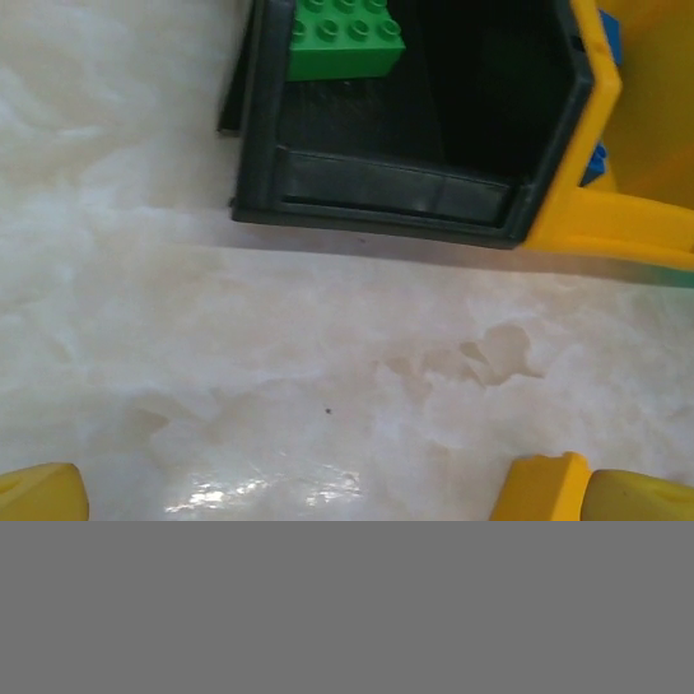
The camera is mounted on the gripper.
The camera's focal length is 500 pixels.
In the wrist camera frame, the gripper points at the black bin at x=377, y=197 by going up.
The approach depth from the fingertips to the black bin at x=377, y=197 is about 10.7 cm.
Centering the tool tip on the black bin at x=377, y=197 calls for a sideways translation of 1.5 cm to the right.
